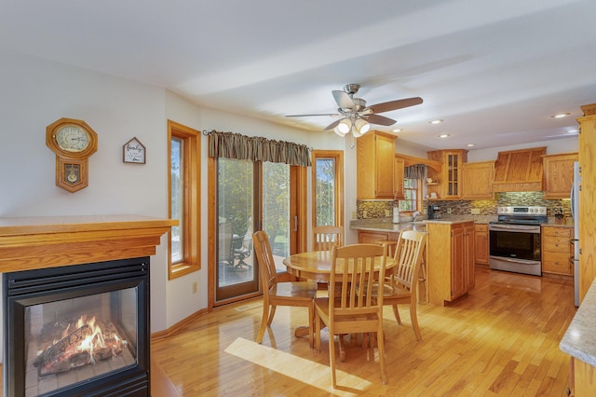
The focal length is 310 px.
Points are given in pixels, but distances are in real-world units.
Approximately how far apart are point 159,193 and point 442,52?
2706mm

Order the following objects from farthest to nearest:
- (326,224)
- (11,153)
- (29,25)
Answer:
(326,224), (11,153), (29,25)

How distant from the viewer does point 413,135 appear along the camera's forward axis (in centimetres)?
525

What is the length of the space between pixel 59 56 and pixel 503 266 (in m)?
6.94

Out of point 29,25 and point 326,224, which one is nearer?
point 29,25

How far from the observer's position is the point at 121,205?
2785 mm

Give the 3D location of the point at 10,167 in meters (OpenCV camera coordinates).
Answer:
(-2.09, -0.23, 2.29)

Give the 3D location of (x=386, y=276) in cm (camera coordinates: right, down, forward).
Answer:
(82, 72, 291)

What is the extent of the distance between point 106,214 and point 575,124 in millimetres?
5976

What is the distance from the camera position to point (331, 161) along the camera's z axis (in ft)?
16.4

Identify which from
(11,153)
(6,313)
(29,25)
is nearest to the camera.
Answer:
(6,313)

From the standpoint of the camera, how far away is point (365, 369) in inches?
96.3

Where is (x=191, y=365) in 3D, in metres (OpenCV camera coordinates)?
(-0.85, 1.33, 2.50)

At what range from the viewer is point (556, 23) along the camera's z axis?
6.30 ft

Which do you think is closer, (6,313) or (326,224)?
(6,313)

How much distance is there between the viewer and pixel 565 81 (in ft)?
9.32

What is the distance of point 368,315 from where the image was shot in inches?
97.4

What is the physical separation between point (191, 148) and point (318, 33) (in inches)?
83.0

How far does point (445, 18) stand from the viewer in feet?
6.09

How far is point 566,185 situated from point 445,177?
1.98 meters

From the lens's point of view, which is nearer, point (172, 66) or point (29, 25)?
point (29, 25)

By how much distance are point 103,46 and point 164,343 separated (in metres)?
2.51

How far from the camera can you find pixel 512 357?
8.59 ft
